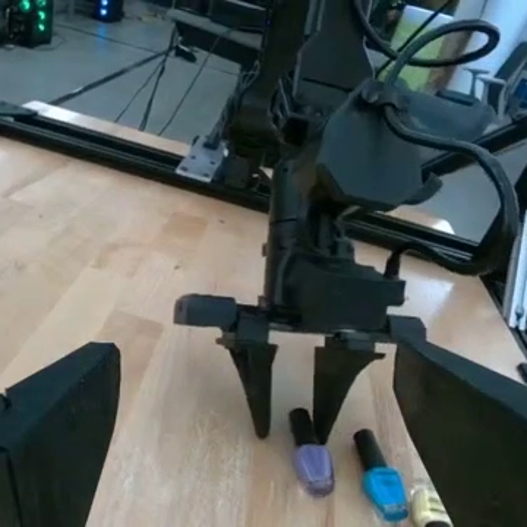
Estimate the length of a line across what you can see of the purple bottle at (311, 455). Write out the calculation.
Real span ≈ 6.1 cm
Opposite edges: (303, 409), (318, 495)
Span in the image = √((318 − 303)² + (495 − 409)²) = 87 px
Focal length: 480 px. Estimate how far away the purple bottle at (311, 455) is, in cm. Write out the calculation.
Distance = focal length × real span ÷ span in the image = 480 × 6.1 ÷ 87 = 33.7 cm
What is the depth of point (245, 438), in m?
0.34
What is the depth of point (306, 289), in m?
0.29
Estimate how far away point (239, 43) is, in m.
1.04
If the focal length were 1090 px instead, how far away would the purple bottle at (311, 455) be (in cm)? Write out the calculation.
Distance = focal length × real span ÷ span in the image = 1090 × 6.1 ÷ 87 = 76.4 cm
